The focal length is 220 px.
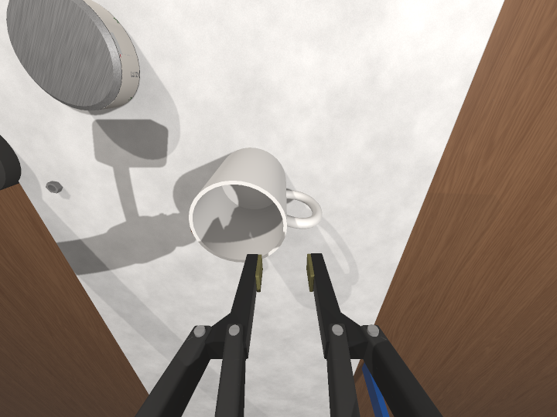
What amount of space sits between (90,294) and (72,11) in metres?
0.399

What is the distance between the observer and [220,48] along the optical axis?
19.8 centimetres

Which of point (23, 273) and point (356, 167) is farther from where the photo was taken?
point (23, 273)

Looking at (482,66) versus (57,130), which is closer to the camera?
(57,130)

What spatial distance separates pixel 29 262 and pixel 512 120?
2.603 meters

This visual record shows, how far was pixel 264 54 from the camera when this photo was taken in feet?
0.655

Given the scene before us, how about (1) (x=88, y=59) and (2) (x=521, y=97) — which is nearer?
(1) (x=88, y=59)

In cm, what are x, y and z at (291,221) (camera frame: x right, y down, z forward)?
(1.1, 1.1, 19.1)

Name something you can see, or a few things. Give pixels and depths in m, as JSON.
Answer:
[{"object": "nut", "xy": [52, 185], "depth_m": 0.269}, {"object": "can", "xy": [74, 52], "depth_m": 0.173}, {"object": "mug", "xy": [247, 209], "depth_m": 0.274}]

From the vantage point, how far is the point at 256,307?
1.247 ft

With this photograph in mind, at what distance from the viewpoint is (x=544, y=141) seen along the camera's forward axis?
917 mm

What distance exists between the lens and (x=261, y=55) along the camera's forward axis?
7.88 inches

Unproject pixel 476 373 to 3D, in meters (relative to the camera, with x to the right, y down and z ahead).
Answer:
(1.708, 1.427, 1.878)

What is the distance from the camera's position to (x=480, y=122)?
2.903ft

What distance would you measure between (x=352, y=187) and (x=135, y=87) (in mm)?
250

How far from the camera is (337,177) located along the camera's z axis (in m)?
0.258

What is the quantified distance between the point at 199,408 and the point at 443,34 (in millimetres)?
892

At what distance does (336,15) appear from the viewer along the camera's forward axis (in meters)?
0.185
